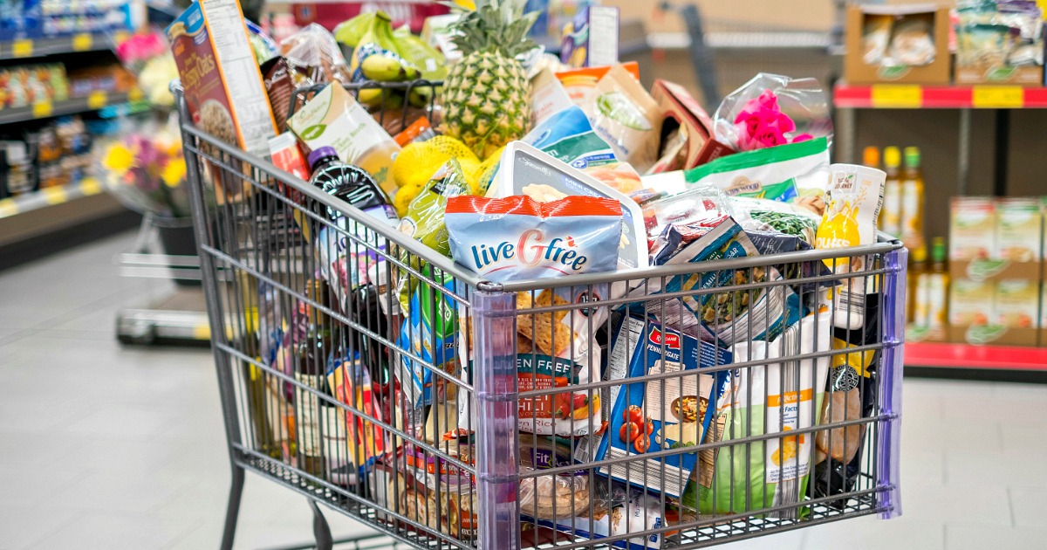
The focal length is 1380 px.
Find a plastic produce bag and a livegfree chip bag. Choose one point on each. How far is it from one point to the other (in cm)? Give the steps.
Plastic produce bag: pixel (773, 113), depth ≈ 188.0 cm
Livegfree chip bag: pixel (540, 257), depth ≈ 145.6 cm
Gap across the image ≈ 38.0 cm
Depth gap = 188.0 - 145.6 = 42.4 cm
Straight-line distance = √(gap across the image² + depth gap²) = √(38.0² + 42.4²) = 56.9 cm
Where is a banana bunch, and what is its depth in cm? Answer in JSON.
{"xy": [389, 59], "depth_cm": 204.5}
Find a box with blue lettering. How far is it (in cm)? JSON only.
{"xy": [661, 407], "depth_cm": 151.6}
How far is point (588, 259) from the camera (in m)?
1.459
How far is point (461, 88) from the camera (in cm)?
190.9
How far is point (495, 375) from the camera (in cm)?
143.7
